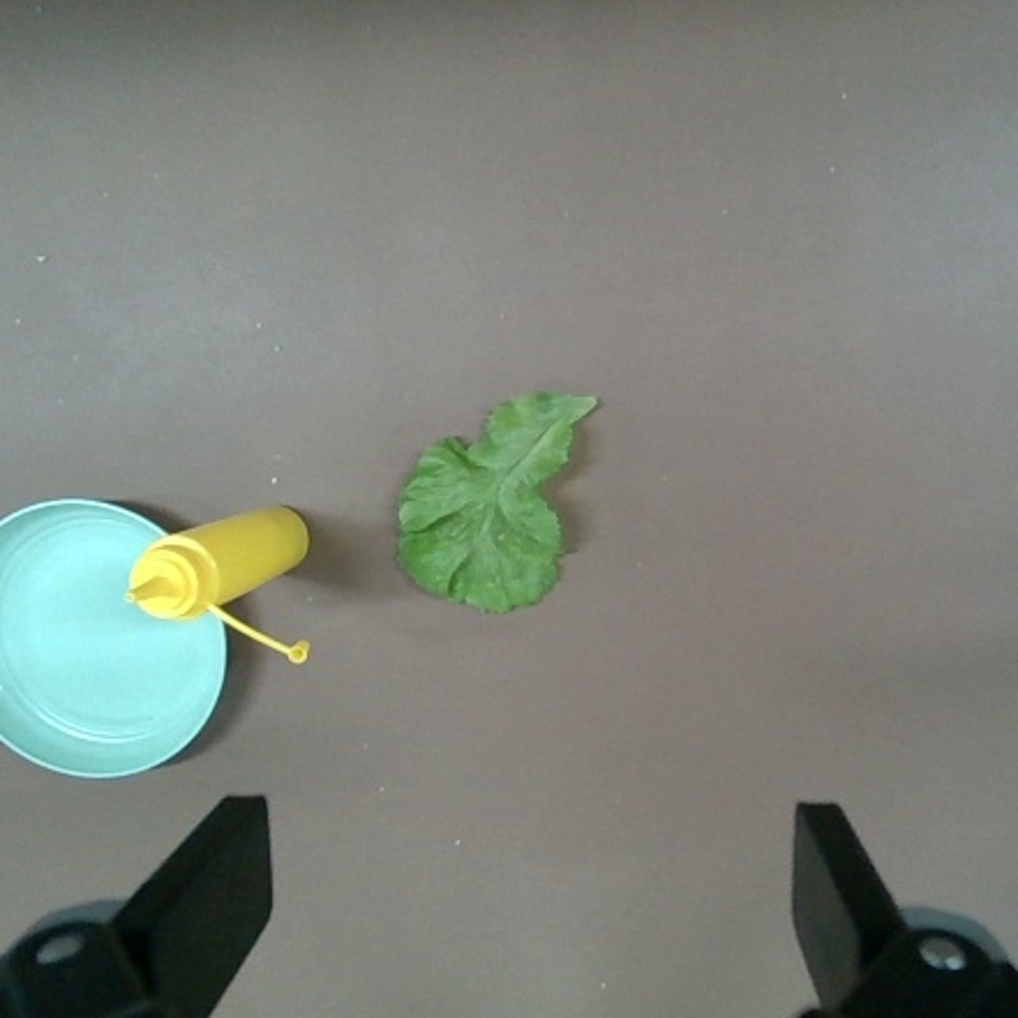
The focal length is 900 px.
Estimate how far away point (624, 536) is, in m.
0.607
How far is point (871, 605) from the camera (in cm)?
60.3
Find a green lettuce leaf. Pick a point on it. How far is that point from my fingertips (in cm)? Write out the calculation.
Where the fingertips would meet: pixel (540, 822), depth ≈ 16.4 cm
Green lettuce leaf: pixel (478, 522), depth ≈ 59.8 cm
Ahead = object depth - fingertip depth = 59.8 - 16.4 = 43.4 cm
Right of the fingertips ≈ -6.9 cm
Down from the fingertips ≈ -4.3 cm
Straight-line distance = √(ahead² + right² + down²) = √(43.4² + (-6.9)² + (-4.3)²) = 44.2 cm
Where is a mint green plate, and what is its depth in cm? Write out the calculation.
Location: (98, 689)
Edge pixels: (5, 521), (157, 763)
Apparent span = √((157 - 5)² + (763 - 521)²) = 286 px
Real span ≈ 19.7 cm
Depth = focal length × real span / apparent span = 900 × 19.7 / 286 = 62.0 cm
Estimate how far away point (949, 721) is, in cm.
61.0
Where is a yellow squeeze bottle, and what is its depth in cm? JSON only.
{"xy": [201, 569], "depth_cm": 47.7}
